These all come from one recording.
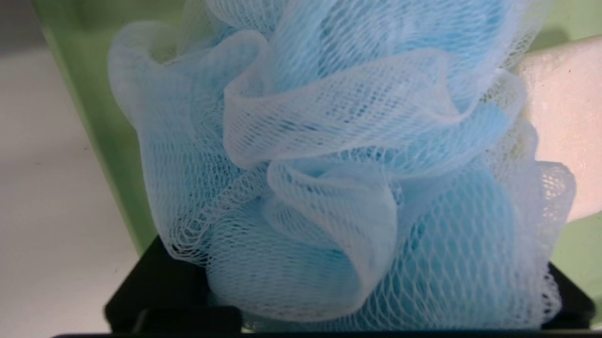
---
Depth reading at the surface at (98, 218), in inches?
5.6 inches

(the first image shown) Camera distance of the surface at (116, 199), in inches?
5.6 inches

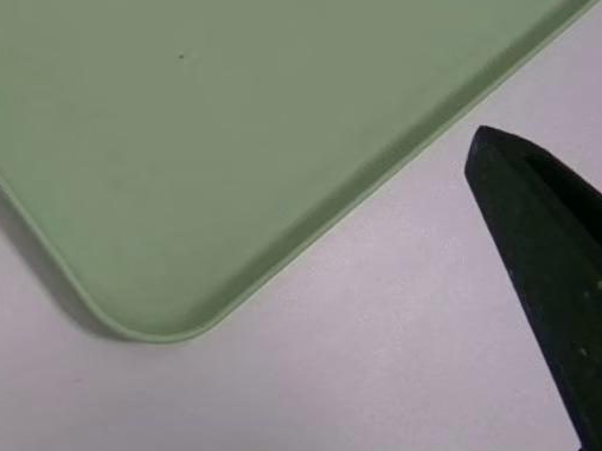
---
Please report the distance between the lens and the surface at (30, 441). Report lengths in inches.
10.2 inches

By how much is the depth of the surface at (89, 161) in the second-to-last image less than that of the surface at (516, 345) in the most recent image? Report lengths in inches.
8.2 inches

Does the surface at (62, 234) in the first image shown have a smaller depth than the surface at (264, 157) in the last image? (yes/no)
yes

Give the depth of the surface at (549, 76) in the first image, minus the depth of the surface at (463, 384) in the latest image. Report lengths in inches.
-8.0 inches

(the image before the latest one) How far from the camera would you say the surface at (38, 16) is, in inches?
4.8 inches

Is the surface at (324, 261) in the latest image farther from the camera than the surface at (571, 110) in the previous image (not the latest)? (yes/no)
yes

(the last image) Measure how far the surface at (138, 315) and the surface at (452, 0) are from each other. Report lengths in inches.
7.6 inches

